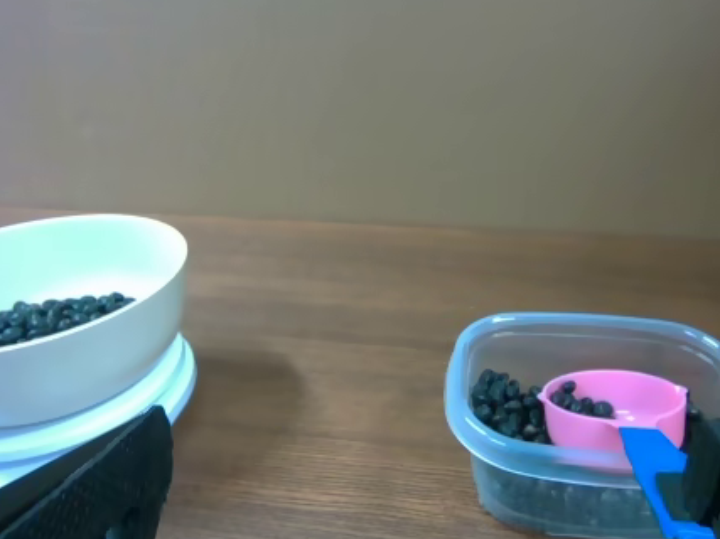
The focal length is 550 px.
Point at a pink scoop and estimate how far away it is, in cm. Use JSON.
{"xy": [648, 398], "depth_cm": 31.1}
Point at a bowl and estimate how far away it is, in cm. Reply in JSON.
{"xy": [63, 258], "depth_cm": 38.4}
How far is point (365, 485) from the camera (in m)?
0.309
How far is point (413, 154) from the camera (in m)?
0.607
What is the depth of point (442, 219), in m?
0.637
